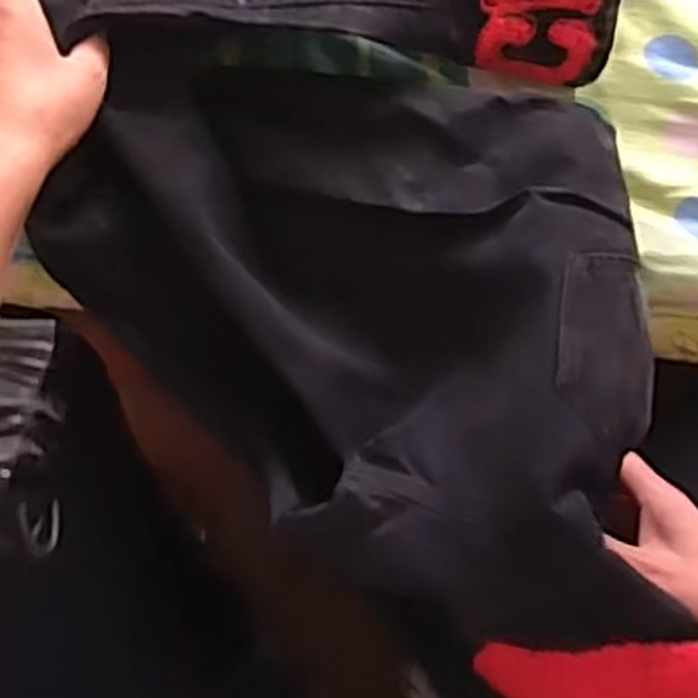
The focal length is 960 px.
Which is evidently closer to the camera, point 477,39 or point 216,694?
point 477,39

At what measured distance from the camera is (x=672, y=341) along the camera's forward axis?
0.569m

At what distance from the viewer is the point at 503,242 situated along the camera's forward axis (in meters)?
0.465

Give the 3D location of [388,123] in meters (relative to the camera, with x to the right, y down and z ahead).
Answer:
(0.021, -0.120, 0.503)

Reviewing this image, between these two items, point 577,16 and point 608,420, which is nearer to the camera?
point 608,420

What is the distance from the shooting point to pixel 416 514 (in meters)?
0.443

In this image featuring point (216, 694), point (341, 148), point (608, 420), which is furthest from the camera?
point (216, 694)

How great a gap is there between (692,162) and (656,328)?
0.335ft

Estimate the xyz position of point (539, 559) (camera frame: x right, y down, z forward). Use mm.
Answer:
(81, 88, 428)

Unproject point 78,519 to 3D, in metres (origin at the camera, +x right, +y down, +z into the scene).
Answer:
(-0.168, 0.104, 0.612)

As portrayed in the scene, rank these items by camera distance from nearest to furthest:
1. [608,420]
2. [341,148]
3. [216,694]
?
[608,420]
[341,148]
[216,694]

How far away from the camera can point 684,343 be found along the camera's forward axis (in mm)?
571

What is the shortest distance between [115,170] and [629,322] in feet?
0.860

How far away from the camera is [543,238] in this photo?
450 millimetres

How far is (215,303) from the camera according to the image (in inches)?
19.09

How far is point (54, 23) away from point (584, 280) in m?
0.296

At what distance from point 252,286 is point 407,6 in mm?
169

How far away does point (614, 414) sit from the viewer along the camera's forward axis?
1.487 ft

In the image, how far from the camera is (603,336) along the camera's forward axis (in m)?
0.442

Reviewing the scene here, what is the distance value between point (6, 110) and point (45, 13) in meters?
0.070

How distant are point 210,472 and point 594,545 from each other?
1.168 ft

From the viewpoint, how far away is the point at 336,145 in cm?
50.6
